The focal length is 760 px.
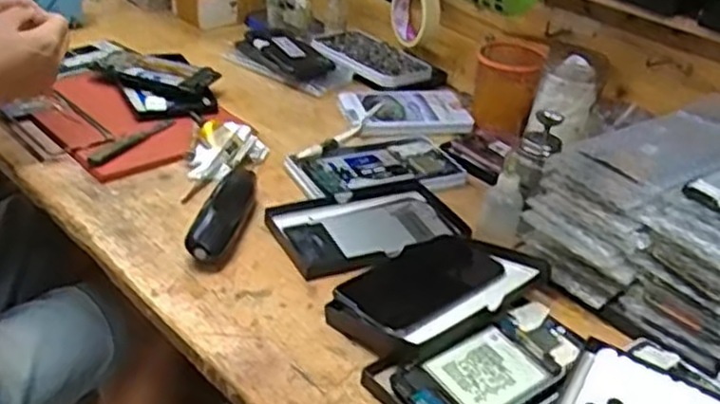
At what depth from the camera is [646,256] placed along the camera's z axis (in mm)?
601

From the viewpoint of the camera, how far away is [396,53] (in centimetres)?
102.3

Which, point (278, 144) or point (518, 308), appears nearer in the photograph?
point (518, 308)

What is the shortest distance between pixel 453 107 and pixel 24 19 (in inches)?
19.11

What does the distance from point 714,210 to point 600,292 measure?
0.12 meters

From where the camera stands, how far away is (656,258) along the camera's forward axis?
59.8cm

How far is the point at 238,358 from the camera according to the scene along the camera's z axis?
1.840ft

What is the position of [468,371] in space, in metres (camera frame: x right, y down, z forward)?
(0.078, 0.121, 0.541)

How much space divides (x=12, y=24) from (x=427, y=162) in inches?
16.78

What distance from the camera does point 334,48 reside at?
102.8cm

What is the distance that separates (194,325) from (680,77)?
555 mm

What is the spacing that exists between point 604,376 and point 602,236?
0.13 m

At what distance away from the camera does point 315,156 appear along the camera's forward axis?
2.595 feet

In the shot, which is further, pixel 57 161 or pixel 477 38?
pixel 477 38

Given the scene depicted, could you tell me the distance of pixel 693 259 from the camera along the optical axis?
57.6 cm

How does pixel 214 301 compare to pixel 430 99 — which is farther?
pixel 430 99

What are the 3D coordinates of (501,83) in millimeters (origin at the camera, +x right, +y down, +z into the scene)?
(167, -140, 894)

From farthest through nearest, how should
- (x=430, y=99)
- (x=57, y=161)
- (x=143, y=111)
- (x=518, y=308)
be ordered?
(x=430, y=99) → (x=143, y=111) → (x=57, y=161) → (x=518, y=308)

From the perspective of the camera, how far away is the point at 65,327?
0.77 metres

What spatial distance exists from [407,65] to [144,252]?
1.586 ft

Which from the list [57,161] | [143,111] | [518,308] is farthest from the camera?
[143,111]

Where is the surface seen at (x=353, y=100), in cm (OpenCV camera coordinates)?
(-0.7, -12.4, 91.7)

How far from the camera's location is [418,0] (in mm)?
1002
